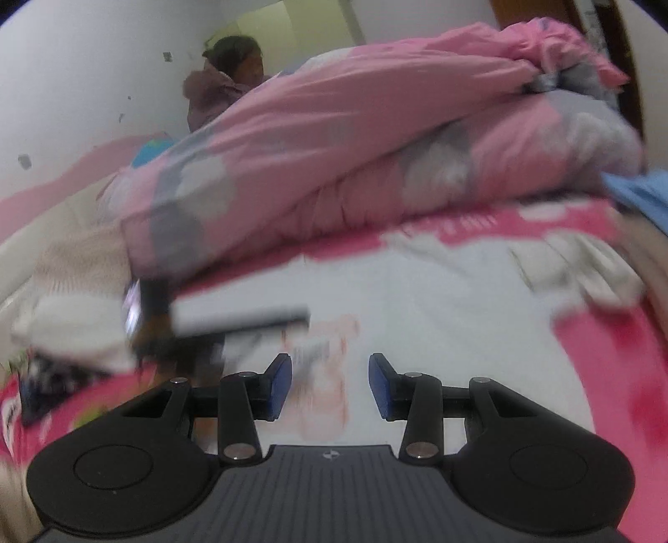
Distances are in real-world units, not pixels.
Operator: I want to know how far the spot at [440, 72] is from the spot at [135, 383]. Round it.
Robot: 0.69 m
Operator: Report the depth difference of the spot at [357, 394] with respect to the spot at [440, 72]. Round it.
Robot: -0.10 m
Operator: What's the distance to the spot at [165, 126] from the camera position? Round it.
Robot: 1.40 m
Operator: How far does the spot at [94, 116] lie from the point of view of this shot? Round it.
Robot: 1.00 m
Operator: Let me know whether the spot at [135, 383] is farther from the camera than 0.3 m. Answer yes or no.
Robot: yes
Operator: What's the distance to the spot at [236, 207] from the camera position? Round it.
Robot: 0.52 m
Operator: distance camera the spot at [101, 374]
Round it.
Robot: 0.45 m
